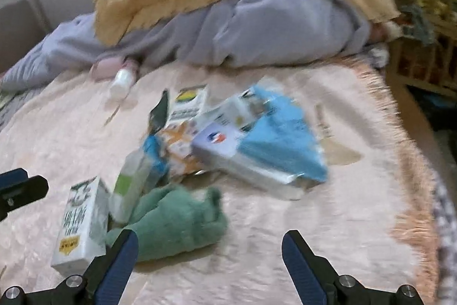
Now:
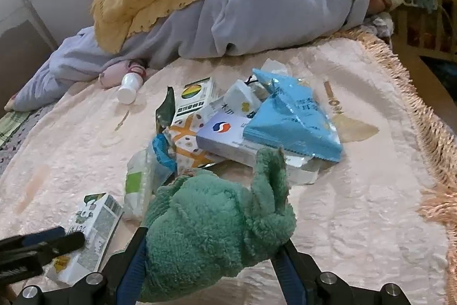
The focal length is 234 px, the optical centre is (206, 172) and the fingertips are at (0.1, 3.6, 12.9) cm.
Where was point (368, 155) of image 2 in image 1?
[351, 178]
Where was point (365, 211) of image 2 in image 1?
[344, 229]
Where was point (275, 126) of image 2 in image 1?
[268, 143]
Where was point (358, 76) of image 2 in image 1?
[348, 103]
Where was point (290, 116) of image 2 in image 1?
[282, 135]
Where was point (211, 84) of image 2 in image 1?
[206, 92]
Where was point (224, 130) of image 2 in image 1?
[218, 141]
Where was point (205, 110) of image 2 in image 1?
[201, 118]
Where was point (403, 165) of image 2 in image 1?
[382, 191]
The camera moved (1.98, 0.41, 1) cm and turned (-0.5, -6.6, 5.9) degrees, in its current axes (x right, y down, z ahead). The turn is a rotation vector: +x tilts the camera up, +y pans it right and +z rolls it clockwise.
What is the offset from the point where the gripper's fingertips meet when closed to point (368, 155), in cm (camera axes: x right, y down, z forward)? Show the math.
In image 1: (351, 178)
Lens distortion: too large to triangulate
Estimated depth ≈ 17.0 cm
Right of the camera ≈ 14.3 cm
Down from the camera ≈ -1.5 cm
From the fingertips = (right, down, depth) - fingertips = (14.3, -1.5, 17.0) - (0.1, 3.6, 12.9) = (14.2, -5.1, 4.1) cm
Would the fingertips close on that exact spot? no
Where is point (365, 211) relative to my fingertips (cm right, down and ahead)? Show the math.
In image 1: (344, 229)
Lens distortion: too large to triangulate
Estimated depth ≈ 14.1 cm
Right of the camera ≈ 11.6 cm
Down from the camera ≈ 2.9 cm
From the fingertips = (right, down, depth) - fingertips = (11.6, 2.9, 14.1) - (0.1, 3.6, 12.9) = (11.5, -0.7, 1.2) cm
Would the fingertips close on that exact spot? no
